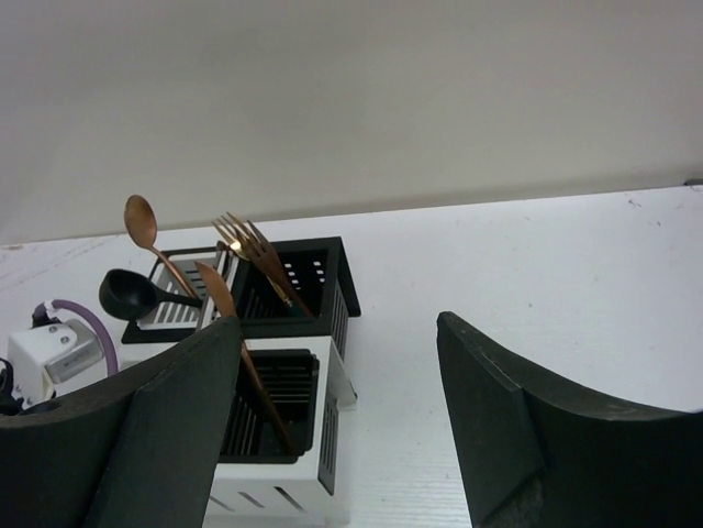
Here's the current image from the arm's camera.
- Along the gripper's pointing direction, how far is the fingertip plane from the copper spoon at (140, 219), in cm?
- roughly 22.2 centimeters
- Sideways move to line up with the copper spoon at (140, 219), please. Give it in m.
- 0.200 meters to the left
